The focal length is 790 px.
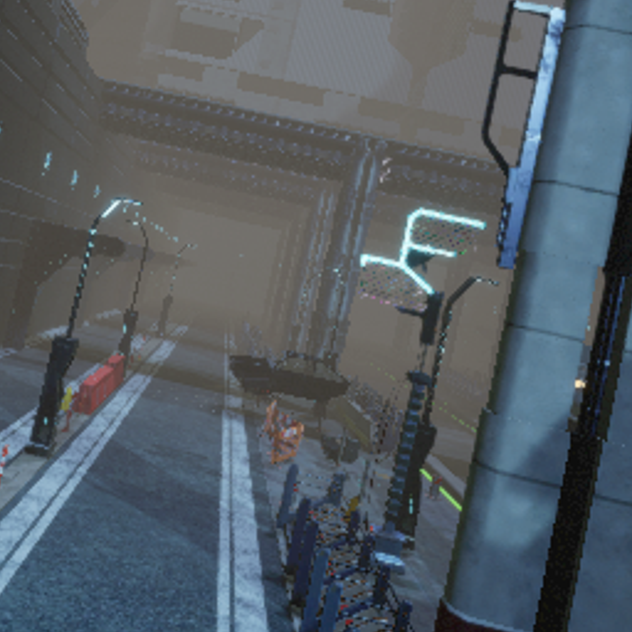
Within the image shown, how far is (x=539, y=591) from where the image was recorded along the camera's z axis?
10.5 m

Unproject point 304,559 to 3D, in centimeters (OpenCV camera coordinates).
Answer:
(-28, 353, 1244)

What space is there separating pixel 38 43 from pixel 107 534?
17.1 metres

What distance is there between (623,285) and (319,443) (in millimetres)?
16800

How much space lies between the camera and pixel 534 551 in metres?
10.4

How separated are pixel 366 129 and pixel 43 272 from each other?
53.2 meters

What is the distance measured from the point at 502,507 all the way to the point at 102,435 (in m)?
11.7

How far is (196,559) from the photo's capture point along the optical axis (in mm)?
13205

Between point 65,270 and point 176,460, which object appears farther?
point 65,270

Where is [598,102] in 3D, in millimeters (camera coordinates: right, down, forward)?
(3402, -2701, 10236)

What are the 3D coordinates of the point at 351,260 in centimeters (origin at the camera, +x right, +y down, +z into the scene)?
(141, -271, 3687)

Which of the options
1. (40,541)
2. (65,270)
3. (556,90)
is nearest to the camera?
(556,90)

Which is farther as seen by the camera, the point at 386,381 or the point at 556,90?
the point at 386,381

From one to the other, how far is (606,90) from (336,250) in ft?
87.6

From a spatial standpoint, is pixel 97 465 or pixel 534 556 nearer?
pixel 534 556

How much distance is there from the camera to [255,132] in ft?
119

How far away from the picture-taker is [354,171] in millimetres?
36706

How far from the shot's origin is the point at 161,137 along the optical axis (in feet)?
119

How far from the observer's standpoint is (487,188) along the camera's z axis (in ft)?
123

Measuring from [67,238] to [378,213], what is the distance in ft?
90.4

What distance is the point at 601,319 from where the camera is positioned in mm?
10505

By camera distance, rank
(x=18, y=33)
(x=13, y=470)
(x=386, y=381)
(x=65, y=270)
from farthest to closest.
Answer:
(x=386, y=381), (x=65, y=270), (x=18, y=33), (x=13, y=470)

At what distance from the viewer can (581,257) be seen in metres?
10.3
